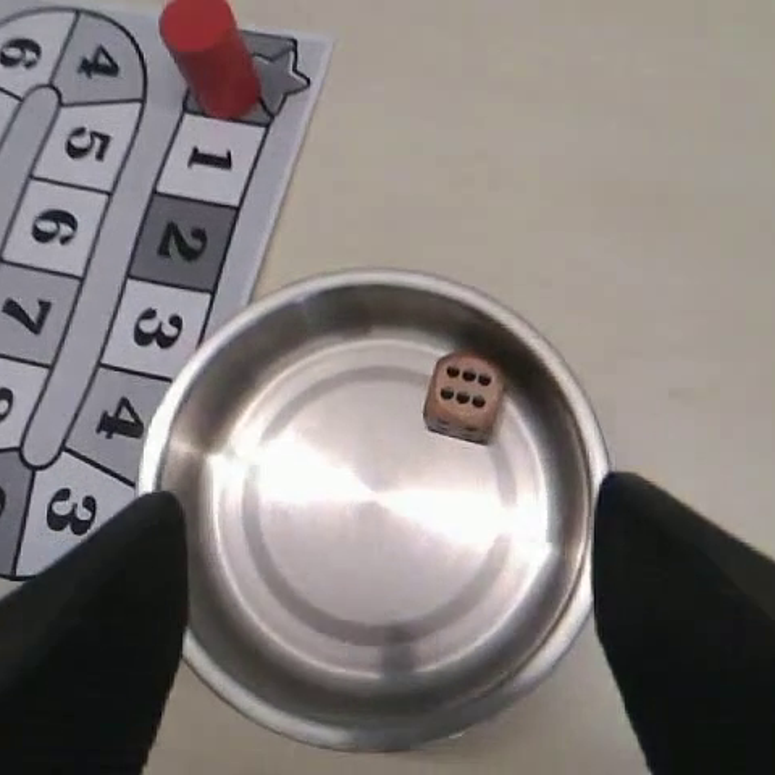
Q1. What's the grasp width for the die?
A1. 3 cm.

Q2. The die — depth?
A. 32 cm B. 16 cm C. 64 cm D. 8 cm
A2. A

